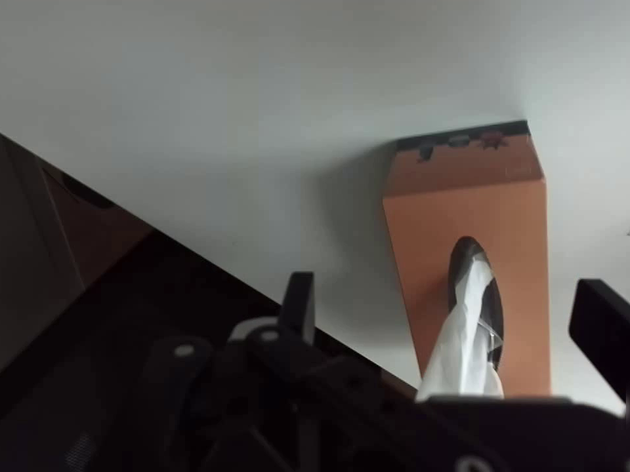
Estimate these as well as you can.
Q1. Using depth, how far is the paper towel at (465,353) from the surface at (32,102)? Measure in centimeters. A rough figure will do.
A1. about 50 cm

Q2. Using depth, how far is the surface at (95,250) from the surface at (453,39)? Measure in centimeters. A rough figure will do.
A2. about 174 cm

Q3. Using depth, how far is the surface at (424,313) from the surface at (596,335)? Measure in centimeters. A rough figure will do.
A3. about 26 cm

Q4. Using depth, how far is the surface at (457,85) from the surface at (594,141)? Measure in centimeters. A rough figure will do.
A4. about 13 cm

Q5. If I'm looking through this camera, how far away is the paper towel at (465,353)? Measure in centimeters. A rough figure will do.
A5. about 32 cm

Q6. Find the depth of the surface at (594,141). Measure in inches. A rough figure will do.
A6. about 16 in

